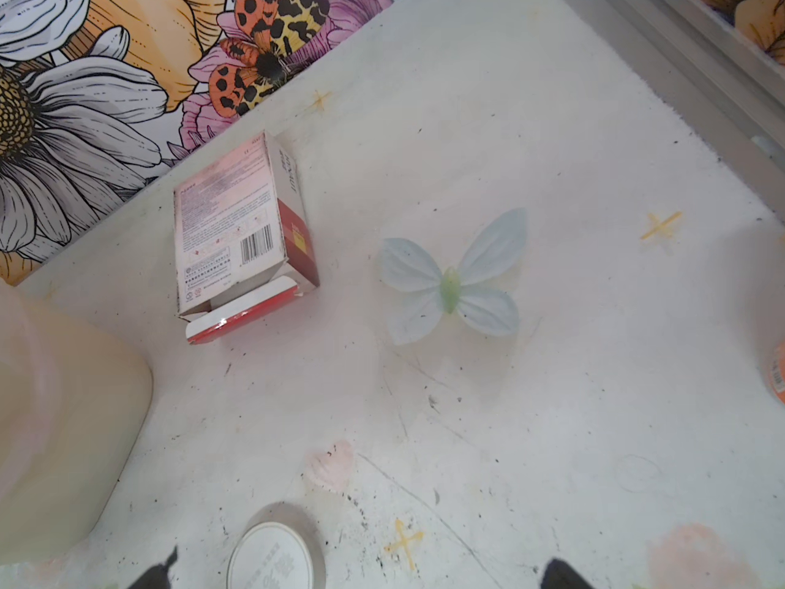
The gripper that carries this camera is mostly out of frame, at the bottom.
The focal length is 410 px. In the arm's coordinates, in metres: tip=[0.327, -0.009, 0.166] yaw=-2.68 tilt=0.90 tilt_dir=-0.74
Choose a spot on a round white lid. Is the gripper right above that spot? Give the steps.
Round white lid: pixel (271, 567)
Spot straight below the gripper: (471, 541)
Gap right in the image ≈ -0.124 m
Gap up in the image ≈ -0.018 m
Image right, in the arm's axes = (cos(yaw), sin(yaw)) = (cos(-2.68), sin(-2.68)) = (-0.895, -0.445)
Image up, in the arm's axes = (-sin(yaw), cos(yaw)) = (0.445, -0.895)
Move = gap right × image right + gap up × image up = -0.124 × (-0.895, -0.445) + (-0.018) × (0.445, -0.895) = (0.103, 0.071) m
New position = tip + move = (0.327, -0.009) + (0.103, 0.071) = (0.430, 0.062) m
Length of the move = √(0.103² + 0.071²) = 0.125 m
Lined up (within 0.02 m)? 0.125 ≥ 0.02, so no
